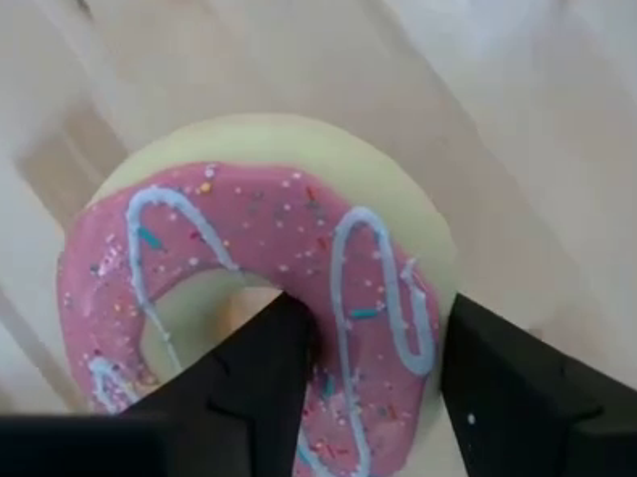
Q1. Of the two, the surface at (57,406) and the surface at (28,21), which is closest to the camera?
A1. the surface at (28,21)

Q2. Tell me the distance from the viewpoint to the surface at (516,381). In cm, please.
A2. 7.0 cm

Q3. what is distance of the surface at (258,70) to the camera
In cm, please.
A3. 16.9 cm

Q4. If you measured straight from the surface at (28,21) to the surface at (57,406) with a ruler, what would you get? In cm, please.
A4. 14.0 cm

